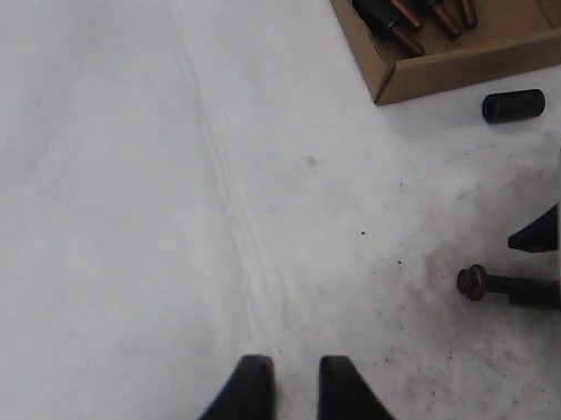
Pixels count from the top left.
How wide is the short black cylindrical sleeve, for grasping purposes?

0.020 meters

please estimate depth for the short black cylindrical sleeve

0.347 meters

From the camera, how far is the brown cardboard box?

0.345 meters

